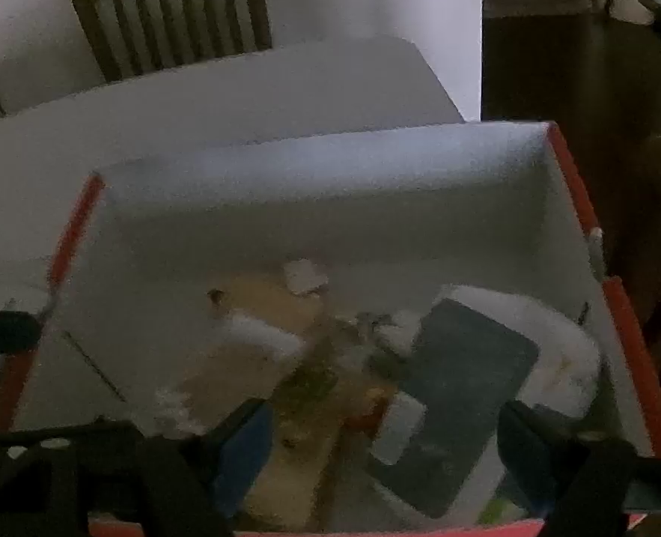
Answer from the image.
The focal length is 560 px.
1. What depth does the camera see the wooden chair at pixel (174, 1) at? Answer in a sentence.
The range from the camera to the wooden chair at pixel (174, 1) is 107.4 centimetres.
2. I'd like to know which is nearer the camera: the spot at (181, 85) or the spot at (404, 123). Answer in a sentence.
Between the spot at (181, 85) and the spot at (404, 123), the lens is nearest to the spot at (404, 123).
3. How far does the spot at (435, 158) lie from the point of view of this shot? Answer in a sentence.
The spot at (435, 158) is at a depth of 29.1 centimetres.
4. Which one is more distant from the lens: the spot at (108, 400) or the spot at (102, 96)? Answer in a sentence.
Of the spot at (108, 400) and the spot at (102, 96), the one farther from the camera is the spot at (102, 96).
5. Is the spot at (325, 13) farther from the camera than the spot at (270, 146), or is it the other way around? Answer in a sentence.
From the camera's viewpoint, the farther of the spot at (325, 13) and the spot at (270, 146) is the spot at (325, 13).
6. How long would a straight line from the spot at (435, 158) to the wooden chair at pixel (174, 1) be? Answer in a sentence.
Between the spot at (435, 158) and the wooden chair at pixel (174, 1), the distance is 101.6 centimetres.
